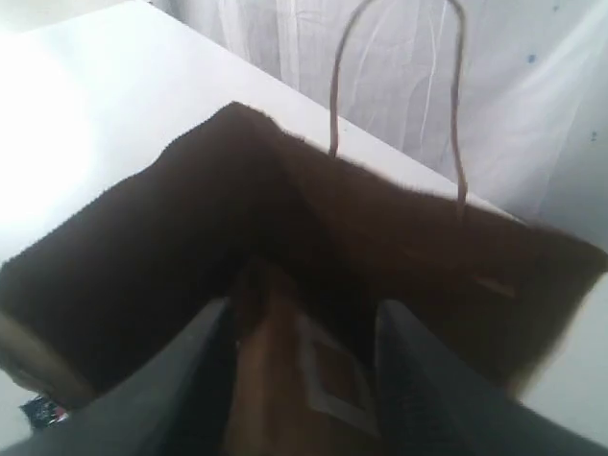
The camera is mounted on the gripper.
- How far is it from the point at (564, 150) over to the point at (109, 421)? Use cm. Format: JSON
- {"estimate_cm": 63.6}
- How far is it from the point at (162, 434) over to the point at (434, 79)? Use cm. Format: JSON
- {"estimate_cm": 70.0}
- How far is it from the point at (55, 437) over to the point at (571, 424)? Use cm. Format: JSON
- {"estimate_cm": 44.4}
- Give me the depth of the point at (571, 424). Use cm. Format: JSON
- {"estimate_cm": 40.1}
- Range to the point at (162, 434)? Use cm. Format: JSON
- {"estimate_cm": 6.3}
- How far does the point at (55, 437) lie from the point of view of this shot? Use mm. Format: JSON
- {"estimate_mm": 61}
